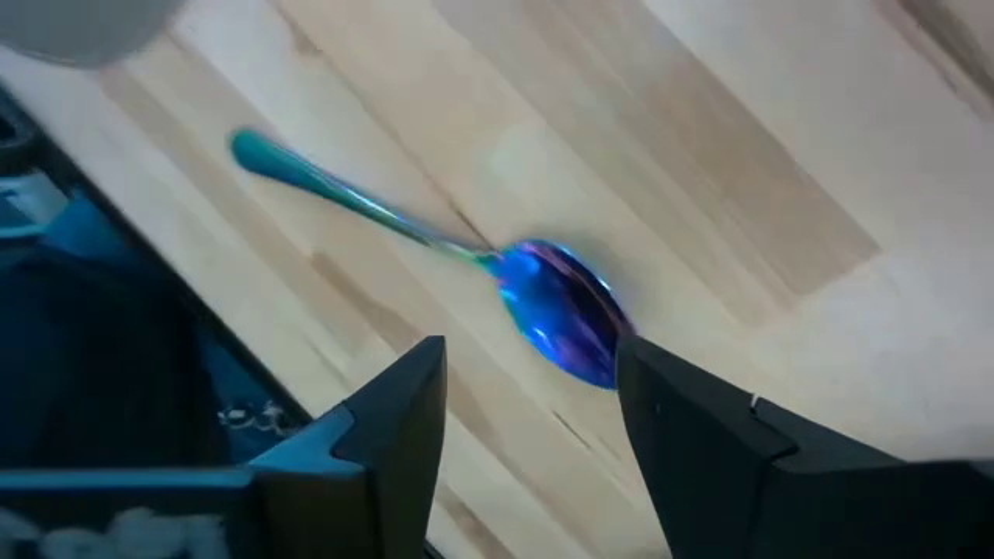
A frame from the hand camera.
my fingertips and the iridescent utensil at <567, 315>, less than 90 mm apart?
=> yep
